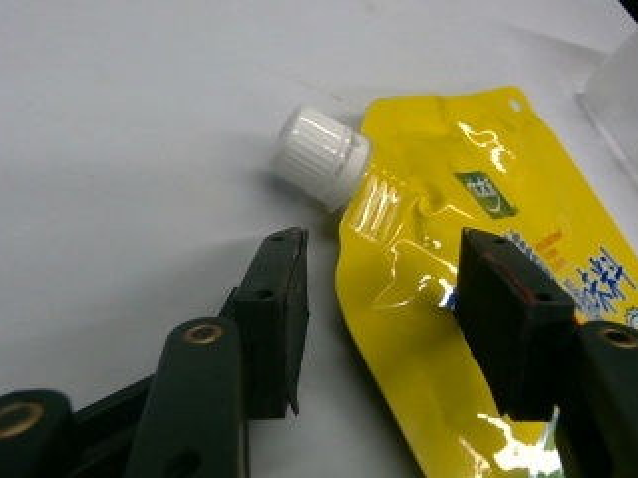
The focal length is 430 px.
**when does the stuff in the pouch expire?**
Can't tell from the photo.

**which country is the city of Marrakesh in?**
Marrakesh is in Morocco.

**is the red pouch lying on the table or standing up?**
The pouch is yellow, not red, and it's lying flat.

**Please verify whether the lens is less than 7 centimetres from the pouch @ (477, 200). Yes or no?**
No

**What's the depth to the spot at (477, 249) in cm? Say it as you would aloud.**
Nine centimetres

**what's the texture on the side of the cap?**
It has fine raised ridges running along its side.

